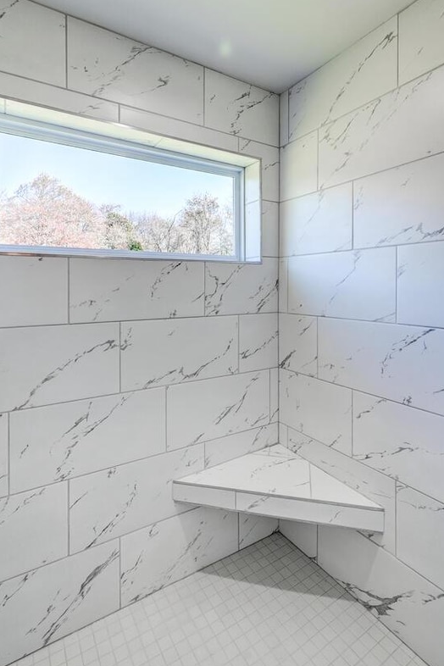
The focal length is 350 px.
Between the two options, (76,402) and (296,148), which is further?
(296,148)

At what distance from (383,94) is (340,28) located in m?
0.32

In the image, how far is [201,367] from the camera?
164 centimetres

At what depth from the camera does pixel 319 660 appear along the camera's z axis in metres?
1.31

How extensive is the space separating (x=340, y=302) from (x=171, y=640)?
4.81 feet

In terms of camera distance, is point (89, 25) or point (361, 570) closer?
point (89, 25)

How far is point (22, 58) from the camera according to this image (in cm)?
117

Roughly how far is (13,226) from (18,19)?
2.30 ft

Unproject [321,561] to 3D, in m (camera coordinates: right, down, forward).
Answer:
(0.47, 1.07, 1.72)

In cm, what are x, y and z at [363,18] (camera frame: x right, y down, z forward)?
(53, -119, 123)

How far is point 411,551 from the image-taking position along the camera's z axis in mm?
1299

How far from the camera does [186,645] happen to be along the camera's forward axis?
1.38 metres

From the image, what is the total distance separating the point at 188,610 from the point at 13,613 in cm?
65

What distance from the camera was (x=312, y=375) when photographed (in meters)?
1.70

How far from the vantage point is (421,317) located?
1205mm

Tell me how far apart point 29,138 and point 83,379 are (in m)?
0.96

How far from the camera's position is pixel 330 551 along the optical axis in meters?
1.67

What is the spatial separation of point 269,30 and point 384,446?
5.54ft

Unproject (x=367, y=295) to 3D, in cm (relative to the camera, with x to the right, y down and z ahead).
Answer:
(59, -16, 140)

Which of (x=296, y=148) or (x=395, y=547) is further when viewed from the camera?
(x=296, y=148)

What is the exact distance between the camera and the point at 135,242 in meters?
1.58
